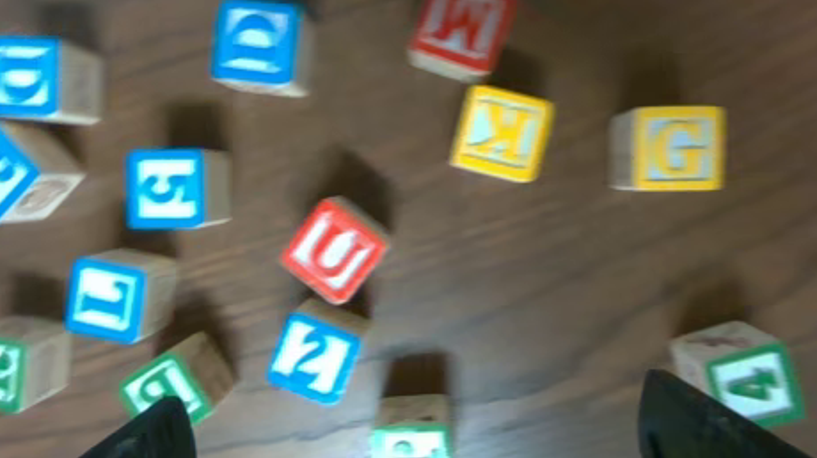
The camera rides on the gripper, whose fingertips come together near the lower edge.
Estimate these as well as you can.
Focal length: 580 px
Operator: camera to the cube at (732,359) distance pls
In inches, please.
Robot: 8.3 inches
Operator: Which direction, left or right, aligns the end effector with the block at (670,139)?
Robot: right
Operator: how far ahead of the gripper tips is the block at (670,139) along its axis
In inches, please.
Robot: 5.1 inches
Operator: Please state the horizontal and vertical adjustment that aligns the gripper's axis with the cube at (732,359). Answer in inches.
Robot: 4.8 inches right / 2.4 inches down
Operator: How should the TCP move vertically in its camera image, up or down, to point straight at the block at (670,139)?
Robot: up
